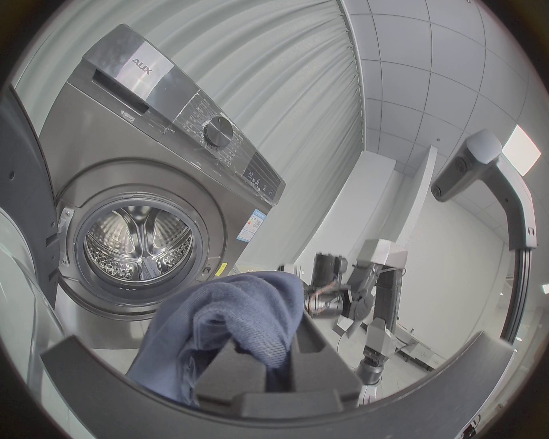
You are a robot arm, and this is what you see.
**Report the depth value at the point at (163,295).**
34.6 cm

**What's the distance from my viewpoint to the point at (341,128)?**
166.6 cm

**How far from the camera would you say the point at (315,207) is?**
211.8 cm

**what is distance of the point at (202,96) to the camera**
21.1 cm

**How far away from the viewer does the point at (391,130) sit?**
183.0 cm

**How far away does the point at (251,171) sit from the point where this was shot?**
37.1 cm

